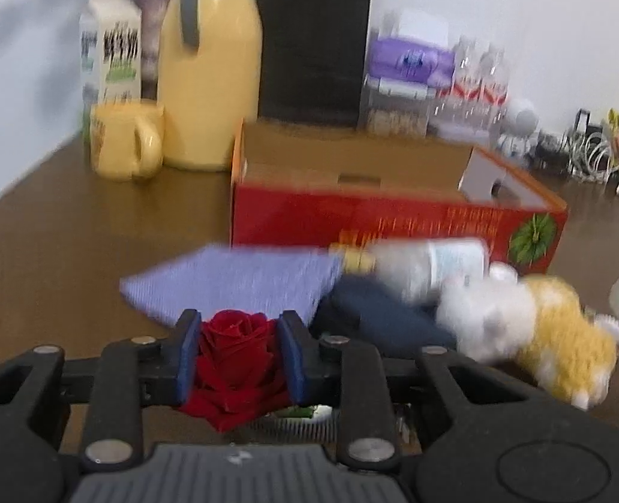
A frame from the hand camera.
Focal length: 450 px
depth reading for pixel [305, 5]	61.7cm
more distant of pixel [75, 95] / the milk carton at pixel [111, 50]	pixel [75, 95]
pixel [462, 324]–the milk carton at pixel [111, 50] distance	57.2cm
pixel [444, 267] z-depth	31.1cm
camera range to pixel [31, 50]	67.1cm
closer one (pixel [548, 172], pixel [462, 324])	pixel [462, 324]
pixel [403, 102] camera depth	68.4cm
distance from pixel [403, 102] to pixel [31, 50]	69.6cm
